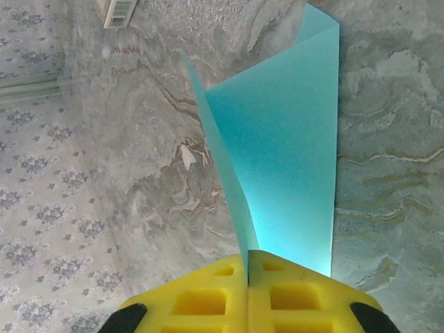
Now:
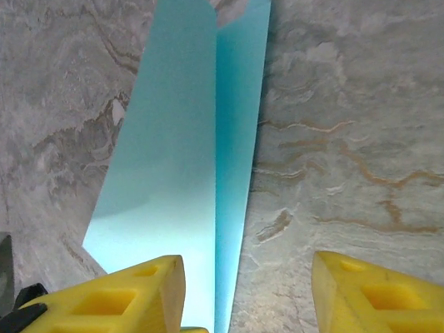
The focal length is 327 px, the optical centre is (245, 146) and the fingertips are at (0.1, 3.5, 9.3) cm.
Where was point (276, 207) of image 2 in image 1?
[375, 254]
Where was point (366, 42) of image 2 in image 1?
out of view
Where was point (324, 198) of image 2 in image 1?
[437, 244]
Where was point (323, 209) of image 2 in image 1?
[439, 258]
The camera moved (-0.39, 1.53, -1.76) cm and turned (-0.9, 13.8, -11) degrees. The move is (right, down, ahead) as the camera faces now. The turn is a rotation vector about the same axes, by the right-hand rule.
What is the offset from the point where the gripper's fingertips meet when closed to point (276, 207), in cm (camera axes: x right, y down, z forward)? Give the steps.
In image 1: (375, 254)
Lens distortion: small
Corrected for the turn = (375, 254) rotated by (0.9, -13.8, 11) degrees = (270, 257)
Disparity in y = 257 - 207 = 50 px
Pixels from centre = 257 - 146 = 111 px
Depth = (focal length · move down - pixels from centre · move ahead) / disparity = (327 · 1.53 - 111 · (-1.76)) / 50 = (500.31 - (-195.36)) / 50 = 695.67 / 50 = 13.9 cm
Right of the camera = (x - centre x) · depth / focal length = (276 - 245) · 13.9 / 327 = 1.3 cm
Down from the camera = (y - centre y) · depth / focal length = (207 - 146) · 13.9 / 327 = 2.6 cm
Offset = (right, down, depth) - fingertips = (1.3, 2.6, 13.9) - (0.1, 3.5, 9.3) = (1.2, -0.9, 4.6) cm
Would the fingertips close on that exact spot? no
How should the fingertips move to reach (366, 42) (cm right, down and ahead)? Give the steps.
In image 1: out of view, so can't triangulate
Depth ≈ 10.4 cm
Right of the camera = (x - centre x) · depth / focal length = (366 - 245) · 10.4 / 327 = 3.8 cm
Down from the camera = (y - centre y) · depth / focal length = (42 - 146) · 10.4 / 327 = -3.3 cm
Offset = (right, down, depth) - fingertips = (3.8, -3.3, 10.4) - (0.1, 3.5, 9.3) = (3.7, -6.8, 1.1) cm
Would the fingertips close on that exact spot? no
